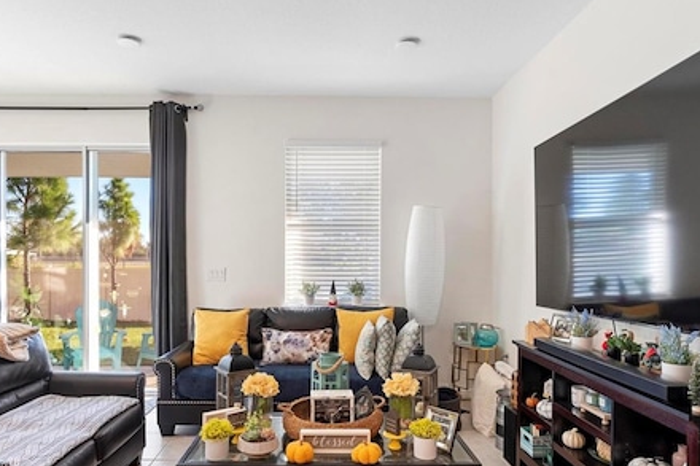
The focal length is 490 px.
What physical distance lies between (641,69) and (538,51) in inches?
49.0

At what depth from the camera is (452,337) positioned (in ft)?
14.9

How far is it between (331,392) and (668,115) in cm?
191

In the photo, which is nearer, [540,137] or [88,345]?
[540,137]

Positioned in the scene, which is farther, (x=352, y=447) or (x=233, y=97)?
(x=233, y=97)

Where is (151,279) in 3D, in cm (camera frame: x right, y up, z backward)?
(-180, -43, -432)

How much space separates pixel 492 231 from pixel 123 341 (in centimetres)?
370

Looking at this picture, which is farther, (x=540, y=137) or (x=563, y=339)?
(x=540, y=137)

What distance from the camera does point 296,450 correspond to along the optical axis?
198cm

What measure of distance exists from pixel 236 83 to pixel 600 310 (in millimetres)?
3351

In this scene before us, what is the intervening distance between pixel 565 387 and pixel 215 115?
368cm

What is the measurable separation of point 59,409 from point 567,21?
3.91 meters

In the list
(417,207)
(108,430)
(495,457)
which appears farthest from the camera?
(417,207)

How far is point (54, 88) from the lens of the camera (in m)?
4.34

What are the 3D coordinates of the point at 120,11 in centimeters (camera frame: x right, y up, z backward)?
(-143, 136, -309)

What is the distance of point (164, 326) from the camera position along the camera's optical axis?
13.9 ft

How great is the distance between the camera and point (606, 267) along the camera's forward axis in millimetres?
2511

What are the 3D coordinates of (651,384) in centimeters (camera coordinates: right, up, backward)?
(110, -56, -178)

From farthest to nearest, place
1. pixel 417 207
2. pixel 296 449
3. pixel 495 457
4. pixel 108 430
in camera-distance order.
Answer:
1. pixel 417 207
2. pixel 495 457
3. pixel 108 430
4. pixel 296 449

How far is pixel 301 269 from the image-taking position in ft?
15.1

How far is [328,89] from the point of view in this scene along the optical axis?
176 inches

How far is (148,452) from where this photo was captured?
3248 mm

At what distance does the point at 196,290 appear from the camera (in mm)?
4477
